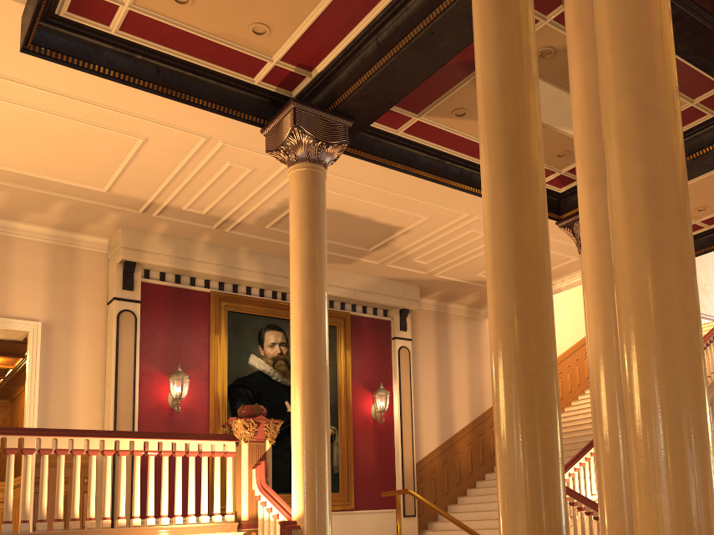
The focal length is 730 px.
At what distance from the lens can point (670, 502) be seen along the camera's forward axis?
2686 millimetres

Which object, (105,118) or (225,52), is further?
(105,118)

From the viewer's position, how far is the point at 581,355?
16.6m

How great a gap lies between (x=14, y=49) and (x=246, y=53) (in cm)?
205

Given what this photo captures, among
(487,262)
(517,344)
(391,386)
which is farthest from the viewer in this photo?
(391,386)

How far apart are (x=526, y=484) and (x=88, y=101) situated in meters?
6.36

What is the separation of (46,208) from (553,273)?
8119 millimetres

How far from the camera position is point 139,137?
8611 millimetres

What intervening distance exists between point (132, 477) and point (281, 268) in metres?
3.97

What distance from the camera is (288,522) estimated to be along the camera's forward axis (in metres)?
6.09

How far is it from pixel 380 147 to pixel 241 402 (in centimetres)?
497

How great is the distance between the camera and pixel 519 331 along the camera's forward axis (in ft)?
11.9

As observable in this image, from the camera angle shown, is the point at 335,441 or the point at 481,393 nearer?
the point at 335,441

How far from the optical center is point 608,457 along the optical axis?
12.8ft

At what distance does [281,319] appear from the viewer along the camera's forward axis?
12218 millimetres

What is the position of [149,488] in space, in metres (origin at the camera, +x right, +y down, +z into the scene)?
(-1.93, 2.07, 6.78)

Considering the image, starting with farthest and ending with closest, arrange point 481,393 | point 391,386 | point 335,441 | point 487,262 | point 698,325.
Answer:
point 481,393
point 391,386
point 335,441
point 487,262
point 698,325

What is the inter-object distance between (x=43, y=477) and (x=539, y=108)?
5061 millimetres

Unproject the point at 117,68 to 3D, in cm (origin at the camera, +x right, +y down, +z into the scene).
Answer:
(-206, -165, 692)

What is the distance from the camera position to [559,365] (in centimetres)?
1605

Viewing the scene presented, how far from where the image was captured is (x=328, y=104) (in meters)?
7.41

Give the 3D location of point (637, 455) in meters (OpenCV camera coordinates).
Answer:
(1.17, 0.77, 2.85)

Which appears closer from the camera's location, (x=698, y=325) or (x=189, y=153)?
(x=698, y=325)
